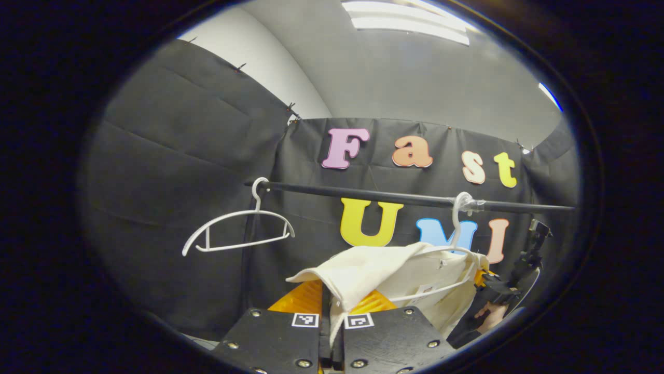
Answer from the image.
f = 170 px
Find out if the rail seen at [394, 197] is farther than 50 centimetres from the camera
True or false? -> false
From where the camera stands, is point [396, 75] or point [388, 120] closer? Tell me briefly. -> It looks like point [388, 120] is nearer.
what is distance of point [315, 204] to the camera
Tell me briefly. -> Its depth is about 92.8 centimetres.
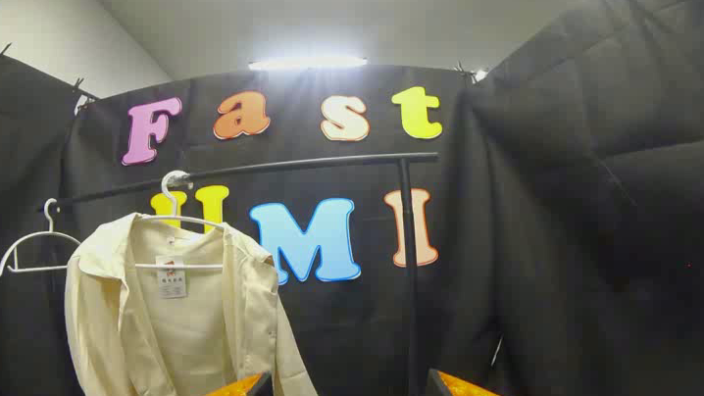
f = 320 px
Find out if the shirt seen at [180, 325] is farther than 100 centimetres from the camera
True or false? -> false
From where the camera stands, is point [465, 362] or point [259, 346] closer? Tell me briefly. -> It looks like point [259, 346] is nearer.
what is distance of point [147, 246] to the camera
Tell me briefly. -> Its depth is about 48.8 centimetres.
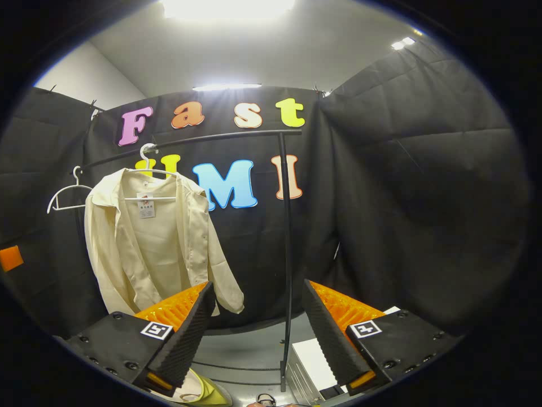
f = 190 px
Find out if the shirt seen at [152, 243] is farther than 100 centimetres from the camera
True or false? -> false
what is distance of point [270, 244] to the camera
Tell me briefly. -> Its depth is about 120.3 centimetres.
